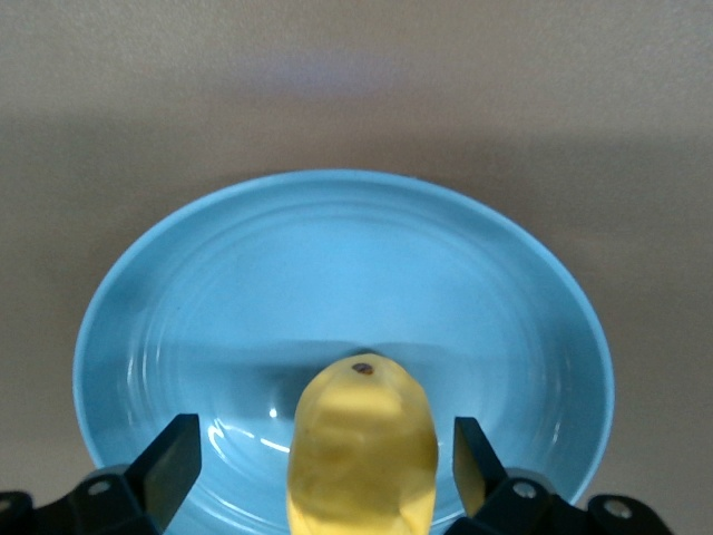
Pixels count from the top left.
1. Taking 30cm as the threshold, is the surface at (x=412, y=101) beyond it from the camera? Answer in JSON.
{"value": false}
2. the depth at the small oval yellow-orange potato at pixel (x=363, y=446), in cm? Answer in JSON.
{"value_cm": 13.5}
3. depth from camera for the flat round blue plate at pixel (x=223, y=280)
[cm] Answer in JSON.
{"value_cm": 15.7}
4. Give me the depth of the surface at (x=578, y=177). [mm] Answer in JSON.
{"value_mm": 146}
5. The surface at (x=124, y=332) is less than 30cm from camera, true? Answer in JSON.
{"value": true}
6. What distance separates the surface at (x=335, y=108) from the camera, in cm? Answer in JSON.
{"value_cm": 14.0}
